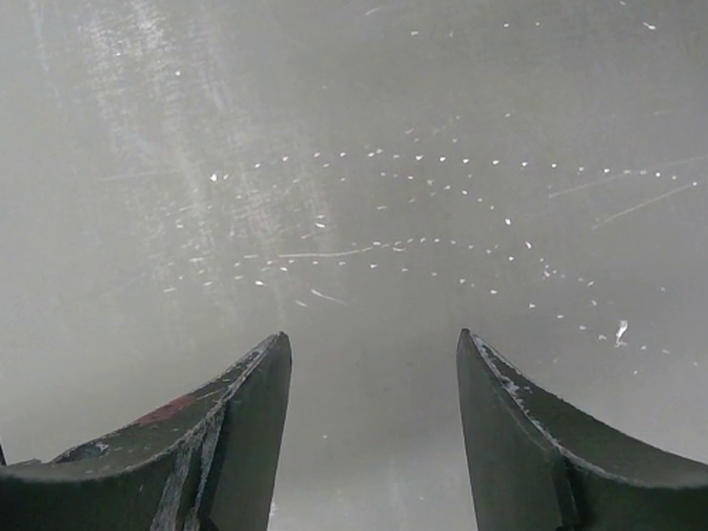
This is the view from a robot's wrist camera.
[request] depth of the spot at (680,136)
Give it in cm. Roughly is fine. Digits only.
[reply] 28
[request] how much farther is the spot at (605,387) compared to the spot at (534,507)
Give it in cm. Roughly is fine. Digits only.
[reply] 20
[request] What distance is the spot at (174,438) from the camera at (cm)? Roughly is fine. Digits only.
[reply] 8
